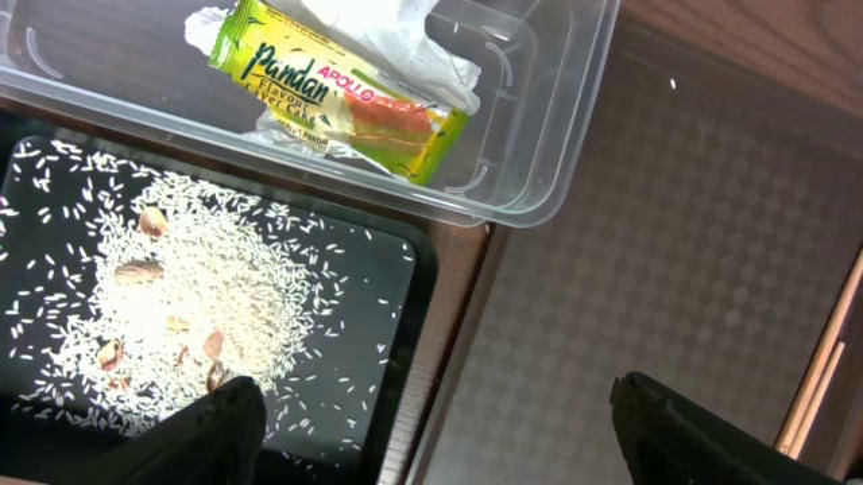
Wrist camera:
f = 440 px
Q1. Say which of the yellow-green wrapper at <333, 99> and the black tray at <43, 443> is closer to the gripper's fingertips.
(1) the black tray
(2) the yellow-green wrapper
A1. (2) the yellow-green wrapper

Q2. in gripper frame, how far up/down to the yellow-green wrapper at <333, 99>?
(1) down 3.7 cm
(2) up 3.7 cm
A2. (2) up 3.7 cm

